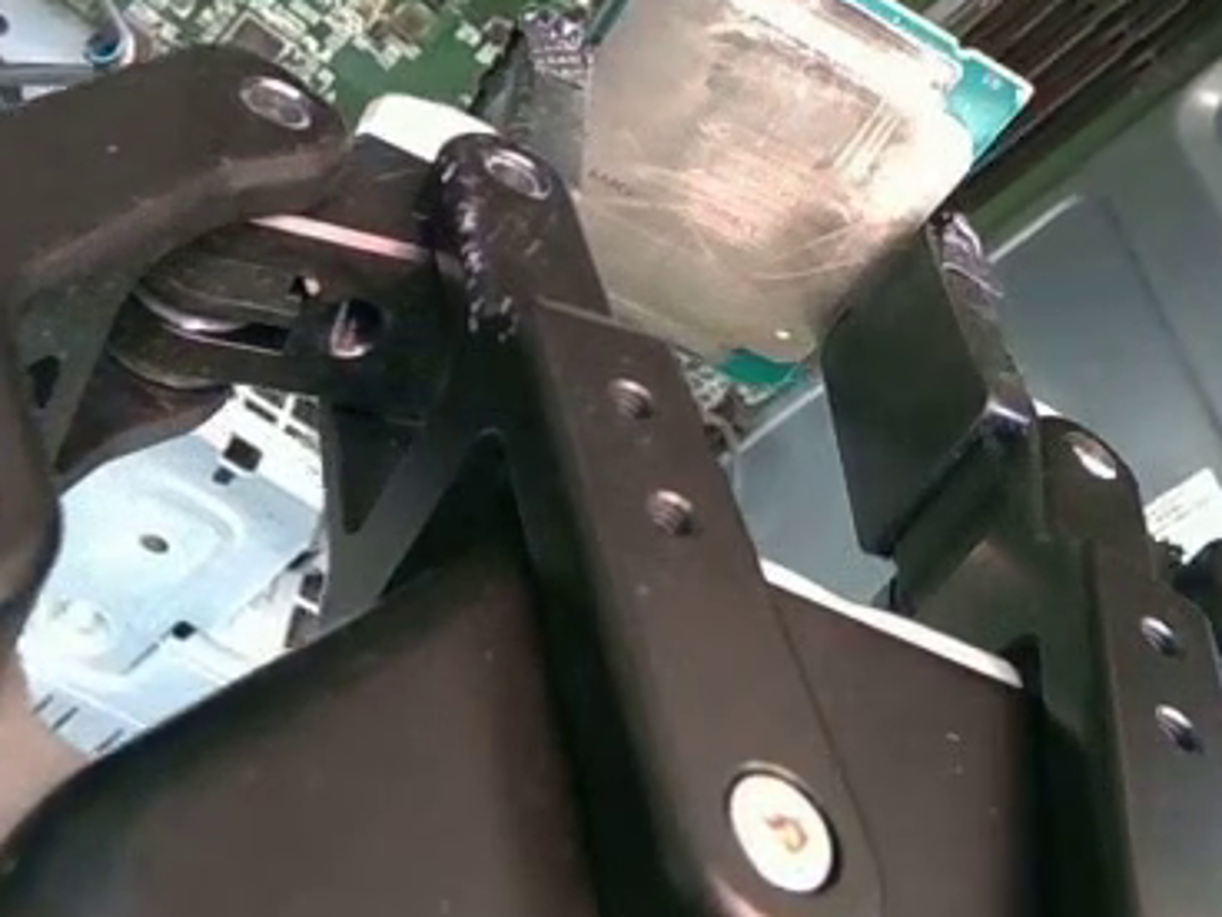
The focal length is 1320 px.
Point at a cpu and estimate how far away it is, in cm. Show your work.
Position in the image: (758, 144)
Endpoints: (589, 48), (896, 240)
Size in pixels = √((896 - 589)² + (240 - 48)²) = 362 px
True size ≈ 4.1 cm
Depth = focal length · true size / size in pixels = 1320 · 4.1 / 362 = 15.0 cm
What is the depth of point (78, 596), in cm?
29.2
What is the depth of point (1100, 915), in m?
0.069
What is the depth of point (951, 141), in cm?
14.2
